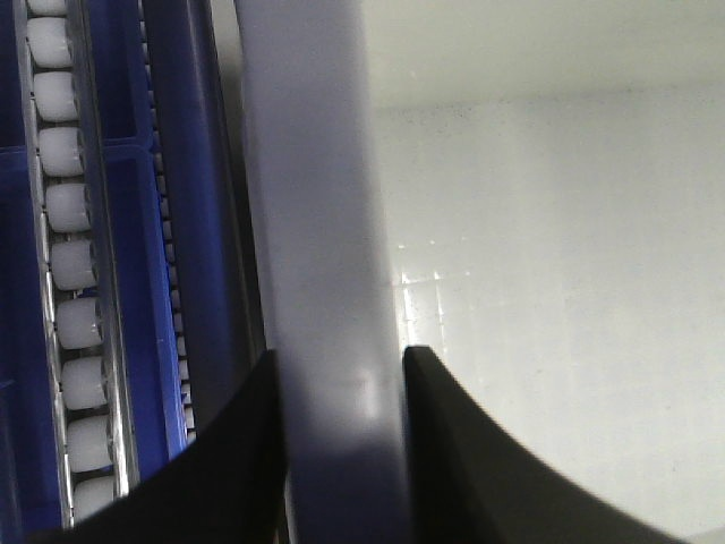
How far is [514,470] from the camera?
0.074 m

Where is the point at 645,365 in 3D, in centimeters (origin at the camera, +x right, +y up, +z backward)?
(15.9, -6.3, -30.2)

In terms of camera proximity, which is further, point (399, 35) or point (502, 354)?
point (502, 354)

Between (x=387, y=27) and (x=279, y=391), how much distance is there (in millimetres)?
143

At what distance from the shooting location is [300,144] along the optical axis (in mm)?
88

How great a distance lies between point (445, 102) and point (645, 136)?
114 millimetres

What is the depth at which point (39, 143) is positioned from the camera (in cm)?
35.1

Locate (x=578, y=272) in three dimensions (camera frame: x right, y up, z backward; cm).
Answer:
(12.3, -1.3, -30.1)

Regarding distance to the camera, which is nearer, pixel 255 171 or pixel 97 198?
pixel 255 171

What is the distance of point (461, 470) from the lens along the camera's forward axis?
0.244 feet

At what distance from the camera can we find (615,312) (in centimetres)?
30.1

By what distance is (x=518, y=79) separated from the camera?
0.866ft

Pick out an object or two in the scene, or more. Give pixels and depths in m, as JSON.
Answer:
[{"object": "roller track", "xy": [62, 227], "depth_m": 0.344}]

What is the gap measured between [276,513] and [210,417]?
8.03 inches

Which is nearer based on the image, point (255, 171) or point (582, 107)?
point (255, 171)

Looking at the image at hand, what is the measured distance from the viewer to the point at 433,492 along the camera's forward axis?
9.0 cm

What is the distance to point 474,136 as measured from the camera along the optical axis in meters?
0.294

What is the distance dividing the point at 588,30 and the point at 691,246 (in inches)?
5.88
